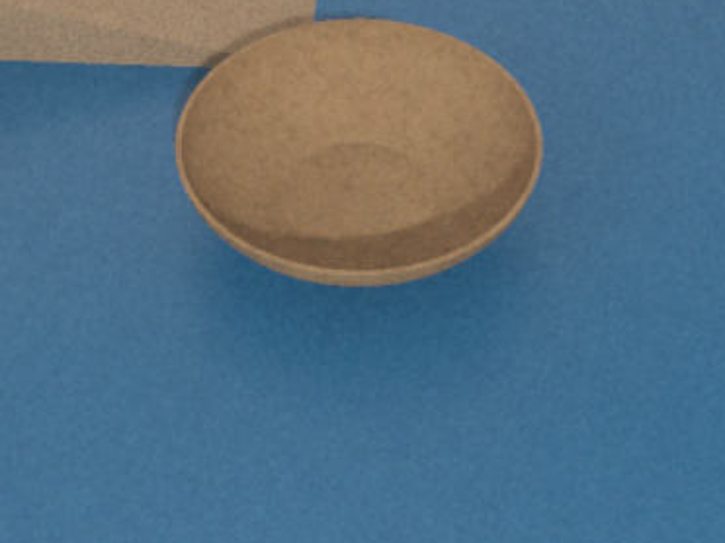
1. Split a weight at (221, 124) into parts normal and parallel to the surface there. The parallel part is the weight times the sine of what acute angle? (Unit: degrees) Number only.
47
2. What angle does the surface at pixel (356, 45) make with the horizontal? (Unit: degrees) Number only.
59
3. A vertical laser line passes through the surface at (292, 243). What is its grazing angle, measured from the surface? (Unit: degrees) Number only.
60
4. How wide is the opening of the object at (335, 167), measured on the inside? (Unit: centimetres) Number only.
10
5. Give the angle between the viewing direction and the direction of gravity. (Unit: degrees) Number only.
39
